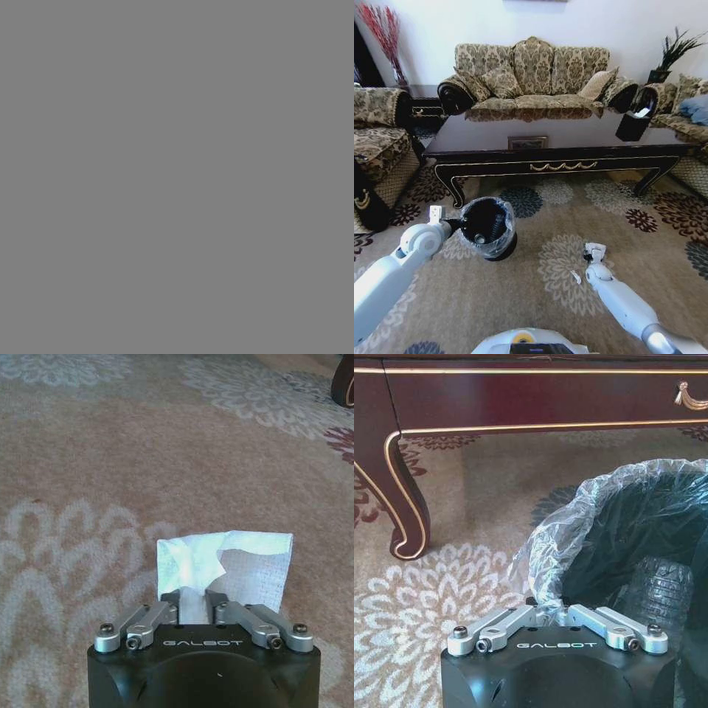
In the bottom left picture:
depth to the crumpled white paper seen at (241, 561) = 24 centimeters
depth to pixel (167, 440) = 43 centimeters
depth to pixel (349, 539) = 36 centimeters
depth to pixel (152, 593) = 25 centimeters
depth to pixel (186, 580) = 22 centimeters
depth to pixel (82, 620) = 22 centimeters
